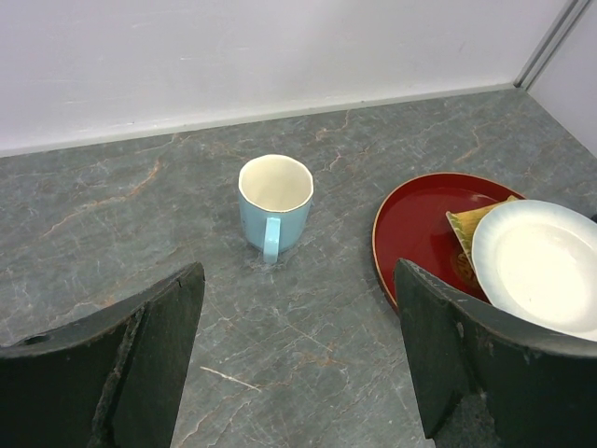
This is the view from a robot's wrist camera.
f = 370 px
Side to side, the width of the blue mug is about 76 mm.
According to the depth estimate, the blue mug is 435 mm from the camera.
